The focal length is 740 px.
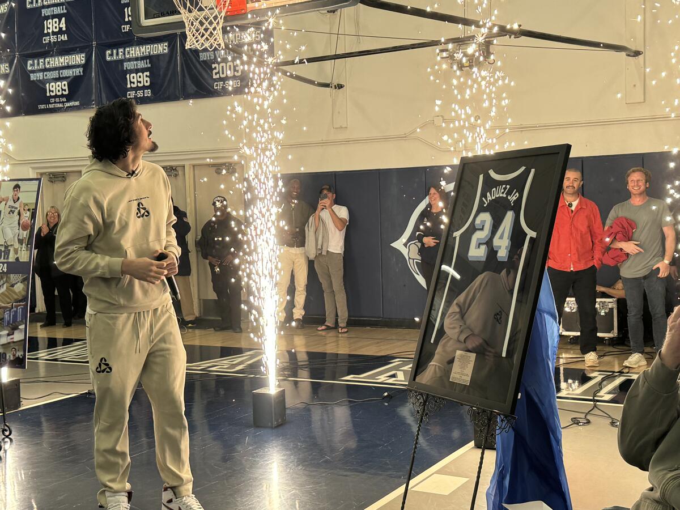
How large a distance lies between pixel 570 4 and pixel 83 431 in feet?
24.6

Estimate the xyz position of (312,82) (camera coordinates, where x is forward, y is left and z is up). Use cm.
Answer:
(1048, 39, 244)

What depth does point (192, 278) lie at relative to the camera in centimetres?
1187

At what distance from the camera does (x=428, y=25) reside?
1003cm

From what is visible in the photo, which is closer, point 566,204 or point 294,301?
point 566,204

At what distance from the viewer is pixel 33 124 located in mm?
13078

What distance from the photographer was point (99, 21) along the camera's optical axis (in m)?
12.1

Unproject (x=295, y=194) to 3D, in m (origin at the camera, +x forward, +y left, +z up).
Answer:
(10.70, 0.64, 0.87)

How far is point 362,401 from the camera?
611 centimetres

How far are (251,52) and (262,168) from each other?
170 cm

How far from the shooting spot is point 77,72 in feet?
40.5

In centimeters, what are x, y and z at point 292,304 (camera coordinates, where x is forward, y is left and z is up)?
(1109, 72, -73)

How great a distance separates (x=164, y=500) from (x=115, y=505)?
26 cm

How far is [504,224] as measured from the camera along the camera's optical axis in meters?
2.88

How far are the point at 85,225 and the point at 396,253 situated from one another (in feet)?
23.9

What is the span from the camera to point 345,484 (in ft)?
13.7

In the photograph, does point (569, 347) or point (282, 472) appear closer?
point (282, 472)

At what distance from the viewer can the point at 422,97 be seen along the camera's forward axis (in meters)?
10.2

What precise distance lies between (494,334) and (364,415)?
3.10 metres

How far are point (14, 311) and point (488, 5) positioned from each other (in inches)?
274

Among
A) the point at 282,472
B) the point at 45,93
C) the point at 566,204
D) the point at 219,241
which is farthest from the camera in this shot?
the point at 45,93

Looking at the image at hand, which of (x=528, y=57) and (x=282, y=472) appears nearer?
(x=282, y=472)

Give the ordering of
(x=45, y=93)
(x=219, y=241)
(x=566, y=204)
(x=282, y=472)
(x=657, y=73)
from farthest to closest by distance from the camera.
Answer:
(x=45, y=93) → (x=219, y=241) → (x=657, y=73) → (x=566, y=204) → (x=282, y=472)
